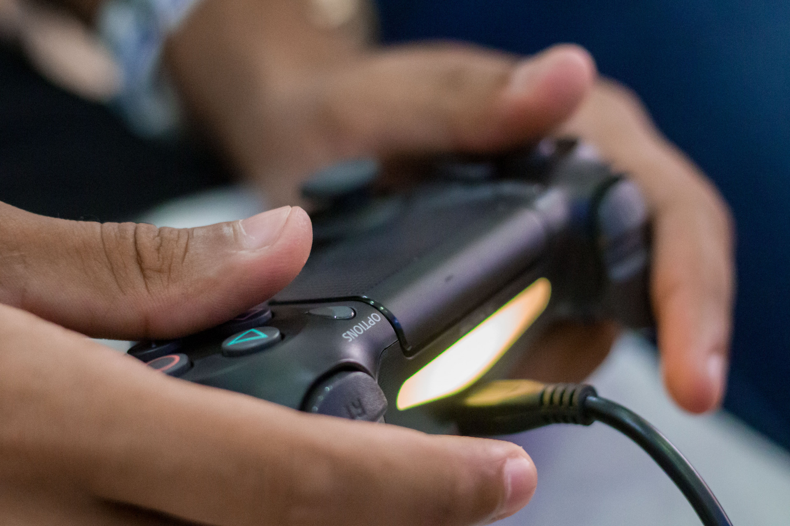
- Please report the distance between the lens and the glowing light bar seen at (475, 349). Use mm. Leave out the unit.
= 202
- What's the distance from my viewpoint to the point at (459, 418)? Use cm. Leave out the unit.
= 19.5
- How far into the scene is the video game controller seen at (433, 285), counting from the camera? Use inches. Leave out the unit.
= 7.6
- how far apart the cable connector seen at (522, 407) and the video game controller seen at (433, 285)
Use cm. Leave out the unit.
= 3.0
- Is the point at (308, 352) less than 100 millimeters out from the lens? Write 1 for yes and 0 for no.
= 0
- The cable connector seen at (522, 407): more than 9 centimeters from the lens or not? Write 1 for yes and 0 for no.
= 1
